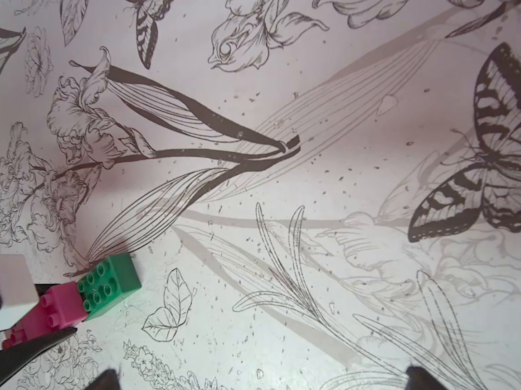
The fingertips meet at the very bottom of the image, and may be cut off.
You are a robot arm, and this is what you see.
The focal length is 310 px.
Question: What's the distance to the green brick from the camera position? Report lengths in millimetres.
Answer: 247

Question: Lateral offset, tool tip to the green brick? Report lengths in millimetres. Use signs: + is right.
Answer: -124

